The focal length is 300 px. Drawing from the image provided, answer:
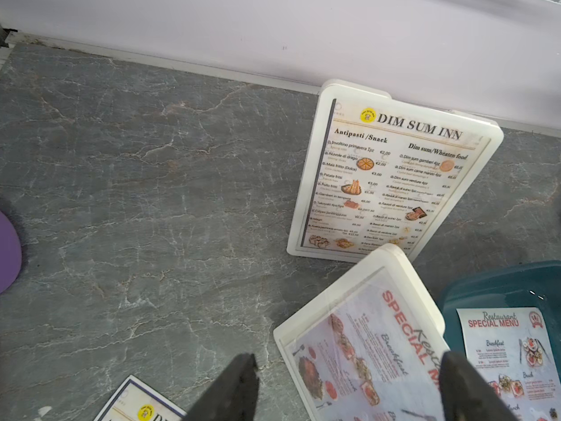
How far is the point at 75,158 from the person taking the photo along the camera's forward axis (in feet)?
1.389

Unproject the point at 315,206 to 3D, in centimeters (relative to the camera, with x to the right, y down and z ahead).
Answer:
(4.1, -0.5, 32.4)

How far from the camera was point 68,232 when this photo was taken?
38.8cm

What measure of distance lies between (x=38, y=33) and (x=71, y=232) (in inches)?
12.21

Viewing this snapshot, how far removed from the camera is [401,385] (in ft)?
0.687

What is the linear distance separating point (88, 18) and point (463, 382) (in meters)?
0.589

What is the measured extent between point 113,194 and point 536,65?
67.8 centimetres

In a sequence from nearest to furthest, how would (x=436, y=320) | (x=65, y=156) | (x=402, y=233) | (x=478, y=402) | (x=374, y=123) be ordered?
1. (x=478, y=402)
2. (x=436, y=320)
3. (x=374, y=123)
4. (x=402, y=233)
5. (x=65, y=156)

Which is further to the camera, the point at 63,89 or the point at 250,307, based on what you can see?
the point at 63,89

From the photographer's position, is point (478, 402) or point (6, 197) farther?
point (6, 197)

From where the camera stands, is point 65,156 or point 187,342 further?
point 65,156

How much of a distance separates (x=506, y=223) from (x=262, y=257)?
40.2 centimetres

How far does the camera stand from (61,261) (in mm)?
375

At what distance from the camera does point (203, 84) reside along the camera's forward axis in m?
0.487

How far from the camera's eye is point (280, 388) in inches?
13.21

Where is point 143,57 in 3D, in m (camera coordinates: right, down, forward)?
(-0.196, -0.215, 0.494)

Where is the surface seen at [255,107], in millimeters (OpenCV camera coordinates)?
(-33, -150, 480)

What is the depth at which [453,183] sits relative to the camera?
0.905 ft

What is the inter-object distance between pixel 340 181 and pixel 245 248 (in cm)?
15.7

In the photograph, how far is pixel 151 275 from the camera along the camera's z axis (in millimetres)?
374

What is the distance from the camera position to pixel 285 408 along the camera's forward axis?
0.328 metres

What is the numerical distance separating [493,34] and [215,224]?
19.55 inches

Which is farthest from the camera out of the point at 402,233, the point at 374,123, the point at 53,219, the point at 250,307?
the point at 53,219
